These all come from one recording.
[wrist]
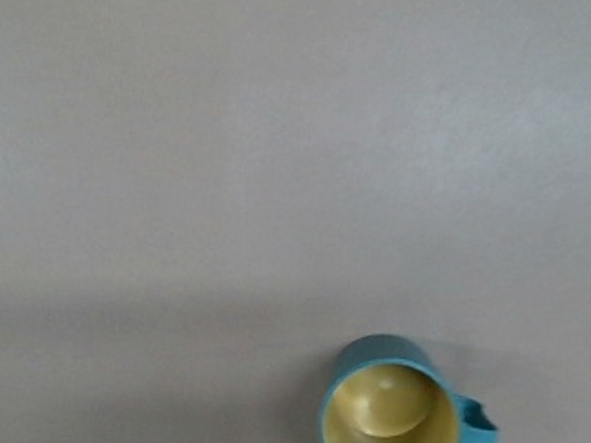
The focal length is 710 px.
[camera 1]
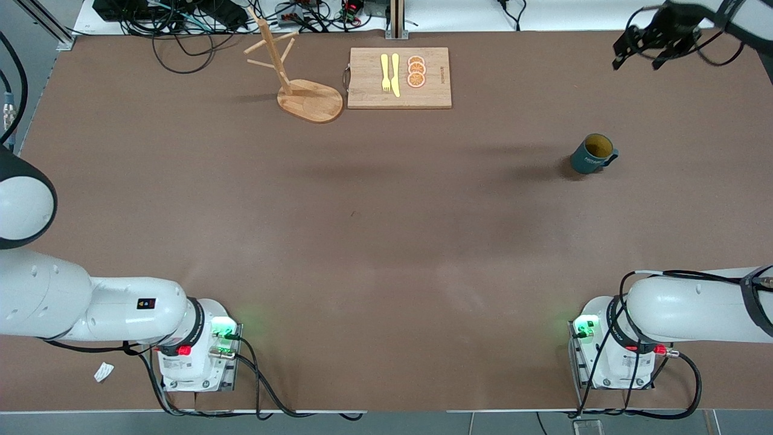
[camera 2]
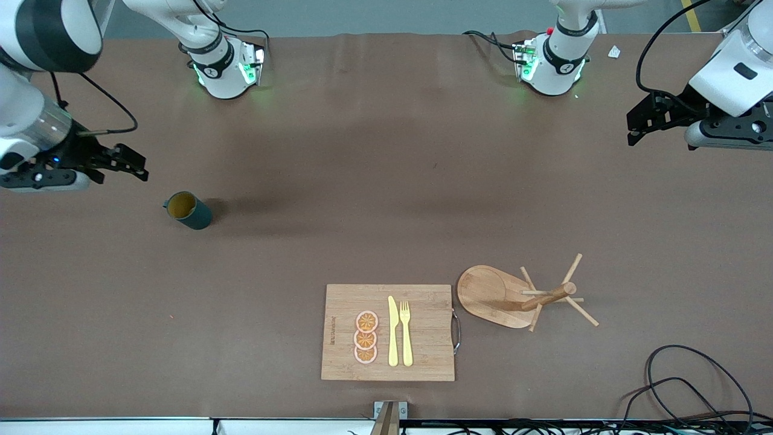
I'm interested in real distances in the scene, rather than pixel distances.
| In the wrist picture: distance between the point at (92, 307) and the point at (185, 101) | 15.8 cm. |
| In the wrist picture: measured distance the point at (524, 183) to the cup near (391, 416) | 18.2 cm. |
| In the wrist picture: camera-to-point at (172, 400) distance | 49.7 cm. |
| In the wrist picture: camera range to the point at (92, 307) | 50.1 cm. |
